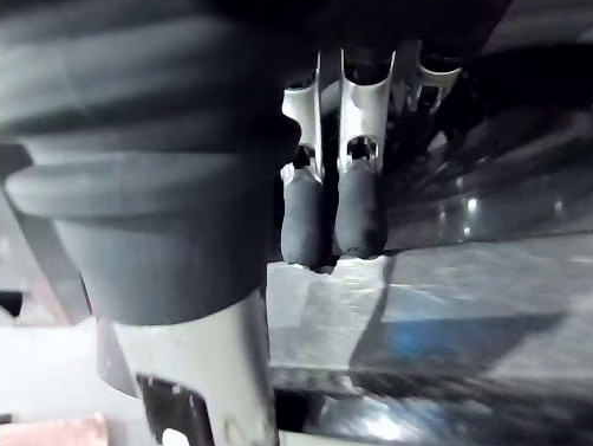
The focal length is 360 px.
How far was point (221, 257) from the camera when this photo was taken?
0.222 ft

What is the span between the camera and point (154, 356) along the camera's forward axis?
63 mm

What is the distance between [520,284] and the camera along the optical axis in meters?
0.134

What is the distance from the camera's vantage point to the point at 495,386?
131 millimetres

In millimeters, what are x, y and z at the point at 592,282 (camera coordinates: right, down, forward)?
(105, 21, 124)

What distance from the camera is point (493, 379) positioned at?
5.16 inches

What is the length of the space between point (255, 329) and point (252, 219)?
0.073 ft

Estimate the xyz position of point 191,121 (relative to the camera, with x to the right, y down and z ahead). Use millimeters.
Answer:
(-15, -15, 53)

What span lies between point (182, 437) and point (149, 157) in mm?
50

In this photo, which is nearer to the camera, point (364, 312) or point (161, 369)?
point (161, 369)

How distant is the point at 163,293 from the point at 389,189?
0.088m

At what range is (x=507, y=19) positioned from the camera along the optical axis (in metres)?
0.083

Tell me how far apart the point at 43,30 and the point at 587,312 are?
0.548 ft

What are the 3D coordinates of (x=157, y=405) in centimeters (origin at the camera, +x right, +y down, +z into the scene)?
(-2.5, 3.3, 6.4)

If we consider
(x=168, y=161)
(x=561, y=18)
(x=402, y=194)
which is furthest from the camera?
(x=402, y=194)

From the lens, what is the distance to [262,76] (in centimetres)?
4.7

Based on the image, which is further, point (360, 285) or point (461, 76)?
point (360, 285)

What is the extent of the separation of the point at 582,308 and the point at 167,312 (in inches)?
5.59

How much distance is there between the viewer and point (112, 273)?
0.062 meters

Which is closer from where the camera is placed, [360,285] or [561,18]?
[561,18]

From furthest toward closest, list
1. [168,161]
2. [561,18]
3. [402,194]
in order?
[402,194], [561,18], [168,161]

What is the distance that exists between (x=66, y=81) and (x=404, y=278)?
11.6 centimetres

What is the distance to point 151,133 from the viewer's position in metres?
0.058
